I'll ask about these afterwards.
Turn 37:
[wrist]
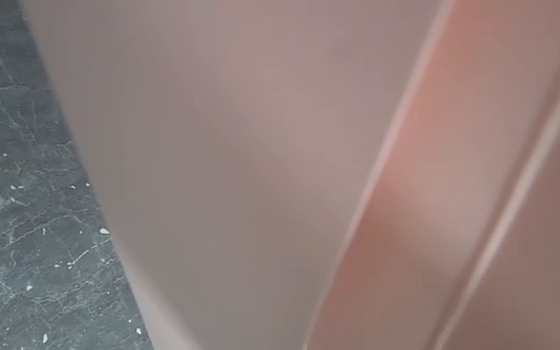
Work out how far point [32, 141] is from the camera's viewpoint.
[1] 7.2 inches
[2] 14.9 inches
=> 2
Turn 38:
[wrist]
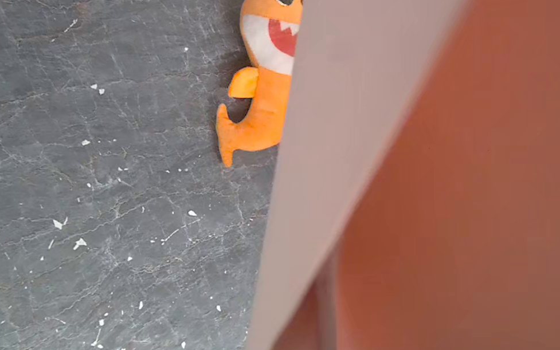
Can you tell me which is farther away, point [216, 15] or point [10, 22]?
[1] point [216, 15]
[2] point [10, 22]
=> 1
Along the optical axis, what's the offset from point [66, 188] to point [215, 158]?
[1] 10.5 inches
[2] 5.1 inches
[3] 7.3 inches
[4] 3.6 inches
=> 4
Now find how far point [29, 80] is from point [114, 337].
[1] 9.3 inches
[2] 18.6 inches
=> 1
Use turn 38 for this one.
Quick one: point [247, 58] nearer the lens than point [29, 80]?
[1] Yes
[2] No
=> 2
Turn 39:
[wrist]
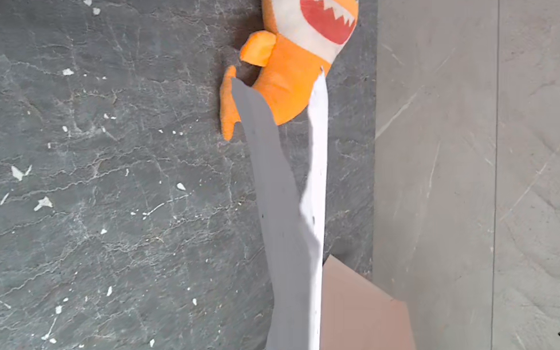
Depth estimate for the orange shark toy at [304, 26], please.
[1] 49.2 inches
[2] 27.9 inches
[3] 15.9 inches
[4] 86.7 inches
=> 3
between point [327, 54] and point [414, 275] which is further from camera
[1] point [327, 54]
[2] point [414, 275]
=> 2
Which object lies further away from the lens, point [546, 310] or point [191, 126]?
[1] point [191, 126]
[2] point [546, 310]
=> 2
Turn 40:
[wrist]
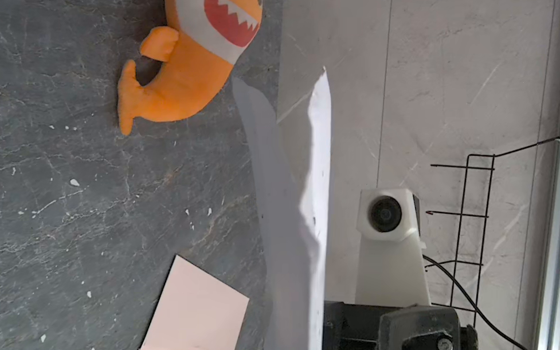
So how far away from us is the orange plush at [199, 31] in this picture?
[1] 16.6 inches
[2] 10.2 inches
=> 1
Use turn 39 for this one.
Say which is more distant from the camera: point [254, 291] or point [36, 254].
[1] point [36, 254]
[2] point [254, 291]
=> 2
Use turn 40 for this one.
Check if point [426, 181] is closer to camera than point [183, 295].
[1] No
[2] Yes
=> 1
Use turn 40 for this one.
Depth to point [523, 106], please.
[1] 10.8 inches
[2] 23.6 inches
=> 2
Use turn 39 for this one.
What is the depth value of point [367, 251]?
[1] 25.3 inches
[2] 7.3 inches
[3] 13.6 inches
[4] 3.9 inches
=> 1
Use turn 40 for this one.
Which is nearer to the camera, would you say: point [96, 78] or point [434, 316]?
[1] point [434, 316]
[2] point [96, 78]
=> 1
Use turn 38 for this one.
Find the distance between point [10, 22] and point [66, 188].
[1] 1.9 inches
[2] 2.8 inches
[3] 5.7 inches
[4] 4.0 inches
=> 3
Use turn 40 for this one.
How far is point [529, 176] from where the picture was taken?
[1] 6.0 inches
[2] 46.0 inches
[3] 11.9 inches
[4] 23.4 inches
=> 4
